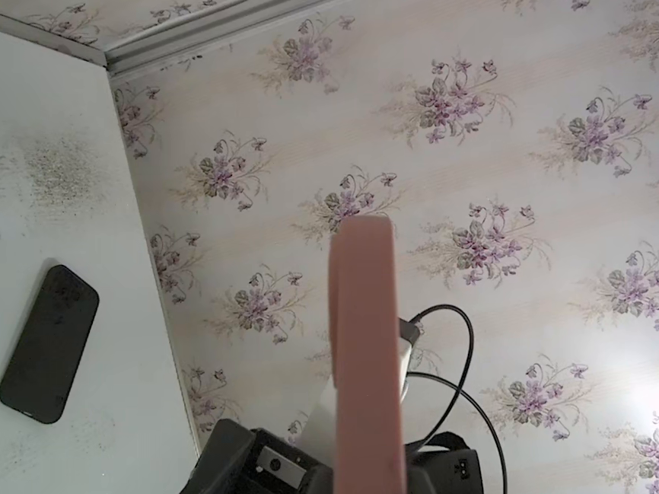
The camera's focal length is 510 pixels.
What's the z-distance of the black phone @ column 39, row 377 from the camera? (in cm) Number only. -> 52.9
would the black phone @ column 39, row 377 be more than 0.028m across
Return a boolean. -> True
